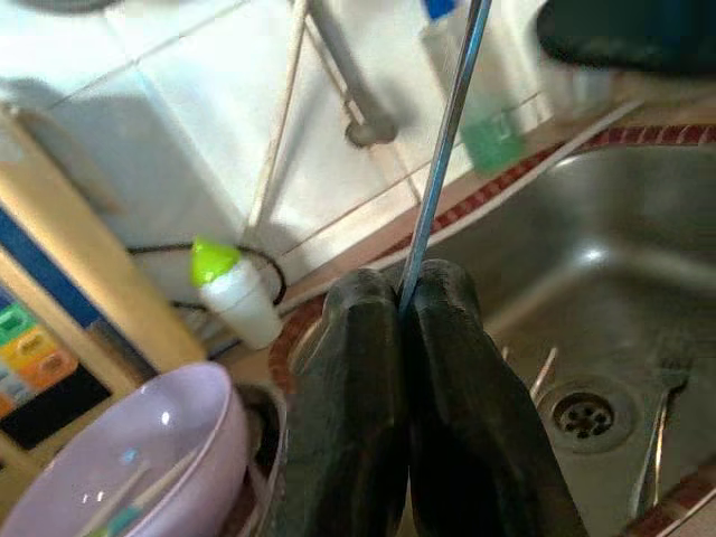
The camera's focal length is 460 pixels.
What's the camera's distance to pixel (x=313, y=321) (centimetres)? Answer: It's about 43.2 centimetres away.
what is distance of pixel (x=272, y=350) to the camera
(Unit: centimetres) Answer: I'd estimate 40.6 centimetres.
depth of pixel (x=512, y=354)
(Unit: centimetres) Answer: Maybe 47.3 centimetres.
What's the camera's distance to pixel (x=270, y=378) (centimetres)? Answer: Looks like 36.8 centimetres.
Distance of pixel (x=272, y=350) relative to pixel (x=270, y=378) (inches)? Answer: I'd say 1.7 inches.
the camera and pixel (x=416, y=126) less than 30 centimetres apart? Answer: No.
